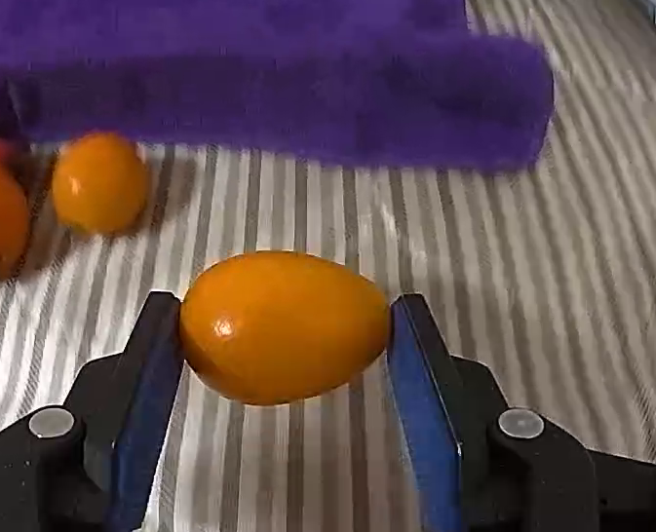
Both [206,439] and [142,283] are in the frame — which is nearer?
[206,439]

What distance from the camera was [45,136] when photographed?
20.9 cm

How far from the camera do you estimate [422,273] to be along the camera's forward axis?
0.586ft

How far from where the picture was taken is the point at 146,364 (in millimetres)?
92

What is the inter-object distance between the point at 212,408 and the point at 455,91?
120mm

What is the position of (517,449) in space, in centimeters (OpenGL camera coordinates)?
(2.5, -2.5, -7.6)

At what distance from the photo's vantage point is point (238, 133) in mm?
202

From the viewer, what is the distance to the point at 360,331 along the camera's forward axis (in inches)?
4.42

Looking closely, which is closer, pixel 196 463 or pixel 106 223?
pixel 196 463

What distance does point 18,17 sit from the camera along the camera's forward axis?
0.255m

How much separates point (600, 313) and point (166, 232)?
0.138 metres

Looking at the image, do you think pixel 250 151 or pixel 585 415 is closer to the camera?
pixel 585 415

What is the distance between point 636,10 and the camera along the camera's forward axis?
247 millimetres

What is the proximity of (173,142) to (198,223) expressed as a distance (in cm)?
3.8

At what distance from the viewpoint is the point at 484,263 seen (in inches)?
7.06

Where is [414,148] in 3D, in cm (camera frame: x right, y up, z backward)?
(2.9, 3.8, -19.5)

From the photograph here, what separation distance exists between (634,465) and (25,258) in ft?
0.604
